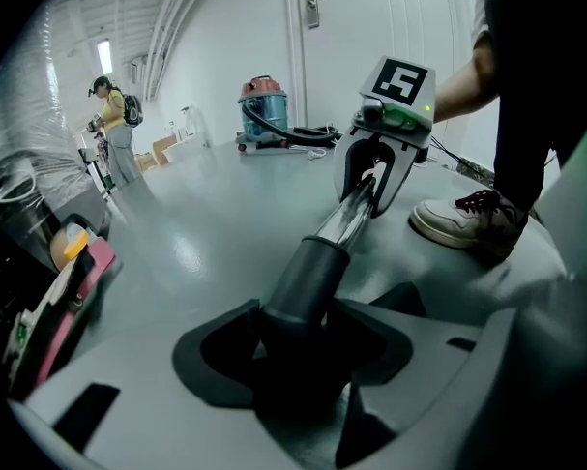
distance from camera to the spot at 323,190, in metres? 0.355m, roughly.
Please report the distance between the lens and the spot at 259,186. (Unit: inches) 16.0in.
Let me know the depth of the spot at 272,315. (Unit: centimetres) Depth: 8.1cm.
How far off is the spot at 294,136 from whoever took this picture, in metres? Around 0.608m.
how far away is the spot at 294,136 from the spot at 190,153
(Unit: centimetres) Around 234.9cm, point to point.
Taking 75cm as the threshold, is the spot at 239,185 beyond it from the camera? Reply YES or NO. NO.
